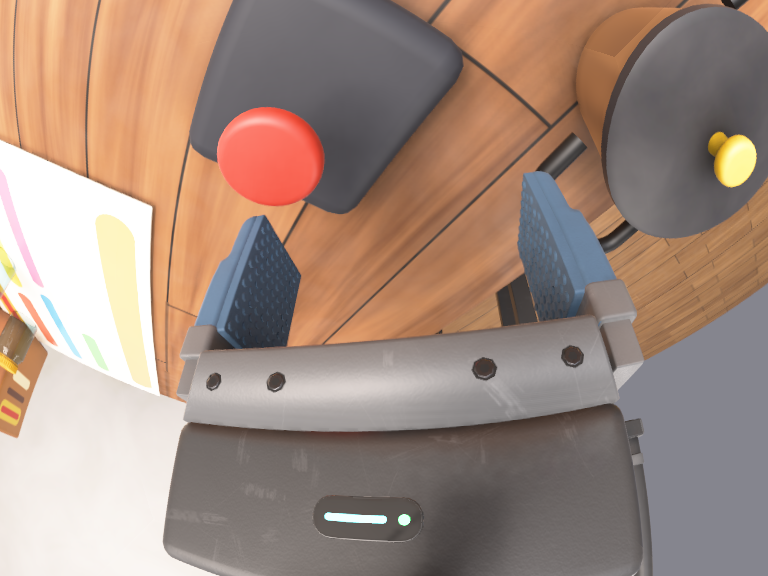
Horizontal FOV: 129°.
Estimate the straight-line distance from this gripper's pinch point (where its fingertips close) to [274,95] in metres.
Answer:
0.085

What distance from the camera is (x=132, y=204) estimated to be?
21.2 centimetres

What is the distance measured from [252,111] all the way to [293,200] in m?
0.035

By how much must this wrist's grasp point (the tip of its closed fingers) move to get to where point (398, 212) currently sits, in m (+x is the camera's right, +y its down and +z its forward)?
(0.005, -0.028, 0.095)

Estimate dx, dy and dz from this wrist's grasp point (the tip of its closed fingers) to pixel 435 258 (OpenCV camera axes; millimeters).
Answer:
(34, 0, 128)

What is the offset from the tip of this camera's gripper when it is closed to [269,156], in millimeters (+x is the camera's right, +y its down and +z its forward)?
(-42, -19, -29)

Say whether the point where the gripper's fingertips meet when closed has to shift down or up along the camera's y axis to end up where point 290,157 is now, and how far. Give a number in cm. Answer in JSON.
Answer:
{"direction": "up", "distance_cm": 1.9}

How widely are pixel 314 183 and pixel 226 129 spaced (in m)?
0.035

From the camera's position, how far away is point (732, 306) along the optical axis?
1.558 meters

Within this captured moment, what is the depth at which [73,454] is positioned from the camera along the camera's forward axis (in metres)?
0.864

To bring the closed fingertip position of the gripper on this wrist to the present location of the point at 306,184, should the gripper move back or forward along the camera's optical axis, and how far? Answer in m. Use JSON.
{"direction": "back", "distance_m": 0.020}

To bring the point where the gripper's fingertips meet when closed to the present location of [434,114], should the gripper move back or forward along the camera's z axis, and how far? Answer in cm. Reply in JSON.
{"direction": "forward", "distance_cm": 3.8}

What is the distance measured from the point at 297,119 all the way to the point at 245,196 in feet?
0.116

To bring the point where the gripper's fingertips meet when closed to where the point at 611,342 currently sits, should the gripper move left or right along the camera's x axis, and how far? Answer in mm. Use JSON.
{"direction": "right", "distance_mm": 46}

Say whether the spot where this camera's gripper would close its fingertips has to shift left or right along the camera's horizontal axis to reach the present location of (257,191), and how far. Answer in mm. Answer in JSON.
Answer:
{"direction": "left", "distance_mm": 49}

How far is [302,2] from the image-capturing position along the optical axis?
9.9 cm

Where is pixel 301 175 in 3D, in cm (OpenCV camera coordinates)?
(-2.7, -3.7, 10.6)

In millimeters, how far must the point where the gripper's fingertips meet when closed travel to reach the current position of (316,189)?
69

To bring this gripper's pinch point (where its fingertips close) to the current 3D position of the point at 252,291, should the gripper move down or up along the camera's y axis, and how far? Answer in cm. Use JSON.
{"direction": "down", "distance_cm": 2.4}

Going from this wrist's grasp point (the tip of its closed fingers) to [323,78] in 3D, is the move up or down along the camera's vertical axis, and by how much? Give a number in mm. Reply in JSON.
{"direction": "up", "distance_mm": 68}
